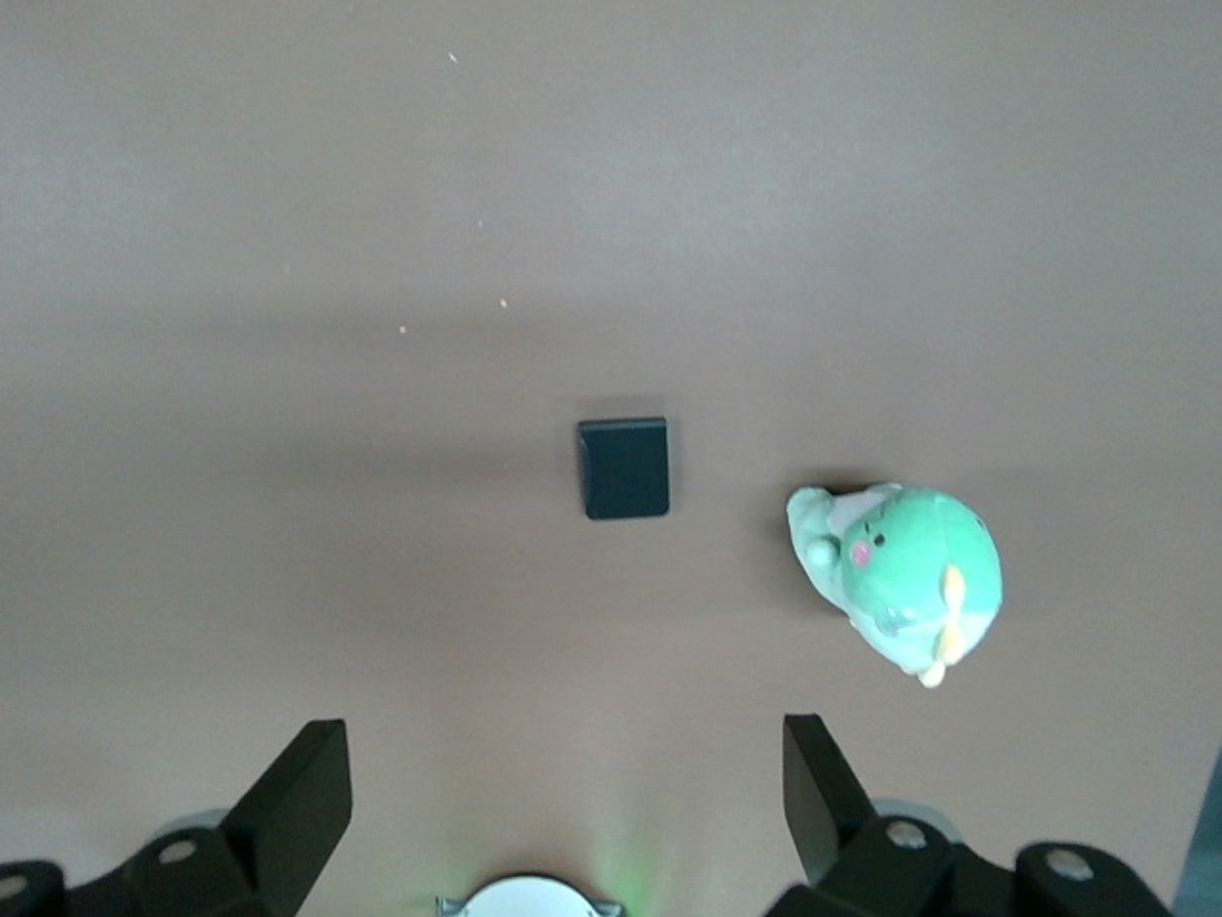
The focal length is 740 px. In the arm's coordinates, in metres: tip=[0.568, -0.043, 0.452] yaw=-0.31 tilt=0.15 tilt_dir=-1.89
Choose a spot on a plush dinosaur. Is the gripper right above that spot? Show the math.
Plush dinosaur: at (902, 558)
Going straight down, the gripper lands at: (597, 386)
Error right in the image ~ 0.197 m
Error up in the image ~ -0.087 m
Image right, in the arm's axes = (cos(yaw), sin(yaw)) = (cos(-0.31), sin(-0.31)) = (0.952, -0.305)
Image up, in the arm's axes = (-sin(yaw), cos(yaw)) = (0.305, 0.952)
Move = error right * image right + error up * image up = 0.197 * (0.952, -0.305) + (-0.087) * (0.305, 0.952) = (0.161, -0.143) m
Goal = tip + move = (0.568, -0.043) + (0.161, -0.143) = (0.729, -0.186) m
Distance to move = sqrt(0.161**2 + (-0.143)**2) = 0.215 m
Lined up (within 0.02 m)? 0.215 >= 0.02, so no
